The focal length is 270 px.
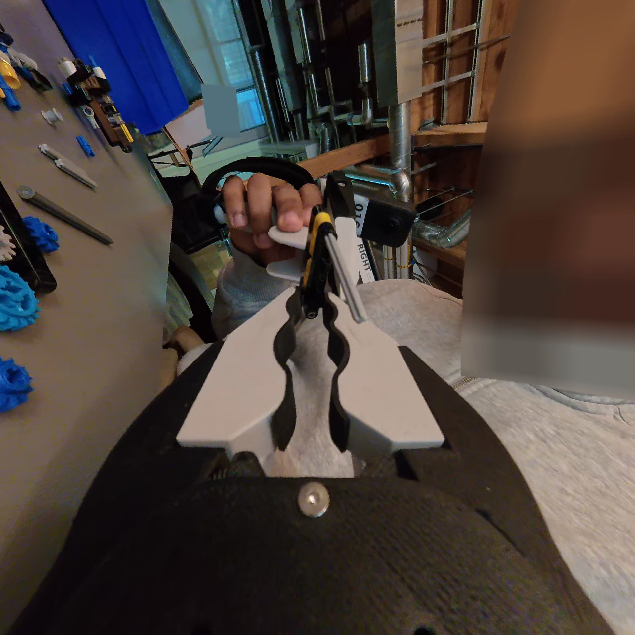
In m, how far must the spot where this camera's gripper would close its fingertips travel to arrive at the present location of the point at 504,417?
0.18

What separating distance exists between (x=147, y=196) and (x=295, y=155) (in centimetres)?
510.3

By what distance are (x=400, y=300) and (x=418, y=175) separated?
11.843 feet

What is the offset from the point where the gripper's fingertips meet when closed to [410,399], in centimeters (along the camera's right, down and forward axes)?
(2.6, 3.7, -7.8)

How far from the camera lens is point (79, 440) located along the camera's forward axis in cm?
8.6

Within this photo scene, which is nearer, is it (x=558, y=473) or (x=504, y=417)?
(x=558, y=473)

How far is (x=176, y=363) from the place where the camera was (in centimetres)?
21.7

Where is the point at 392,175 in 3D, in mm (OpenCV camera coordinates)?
(732, -1378, 2591)

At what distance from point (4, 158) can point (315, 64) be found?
511.5 centimetres

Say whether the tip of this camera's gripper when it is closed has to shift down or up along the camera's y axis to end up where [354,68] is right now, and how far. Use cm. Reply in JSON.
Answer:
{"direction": "up", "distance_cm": 309.0}

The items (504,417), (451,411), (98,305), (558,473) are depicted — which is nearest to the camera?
(451,411)

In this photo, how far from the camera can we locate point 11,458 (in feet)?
0.21

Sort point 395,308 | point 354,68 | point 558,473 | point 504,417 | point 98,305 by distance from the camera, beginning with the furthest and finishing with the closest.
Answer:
point 354,68 > point 395,308 > point 504,417 > point 558,473 > point 98,305

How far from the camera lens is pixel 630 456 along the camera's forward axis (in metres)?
0.19

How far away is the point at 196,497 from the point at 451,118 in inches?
150.39

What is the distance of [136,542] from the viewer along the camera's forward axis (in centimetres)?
4.5

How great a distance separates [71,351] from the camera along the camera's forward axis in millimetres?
101

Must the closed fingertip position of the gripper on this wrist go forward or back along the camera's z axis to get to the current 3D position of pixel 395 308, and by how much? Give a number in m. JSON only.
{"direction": "forward", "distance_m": 0.175}

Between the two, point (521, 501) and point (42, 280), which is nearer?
point (521, 501)

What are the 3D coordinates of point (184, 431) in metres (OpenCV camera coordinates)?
(-0.033, 0.028, 0.066)

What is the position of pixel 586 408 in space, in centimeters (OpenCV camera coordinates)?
(21.8, 7.4, 21.6)

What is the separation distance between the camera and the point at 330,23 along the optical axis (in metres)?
3.36

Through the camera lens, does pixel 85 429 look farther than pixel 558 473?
No

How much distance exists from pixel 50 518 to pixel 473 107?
3.59 metres

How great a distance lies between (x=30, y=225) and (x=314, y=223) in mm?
114

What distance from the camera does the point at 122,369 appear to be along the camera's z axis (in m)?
0.13

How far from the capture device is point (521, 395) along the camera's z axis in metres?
0.23
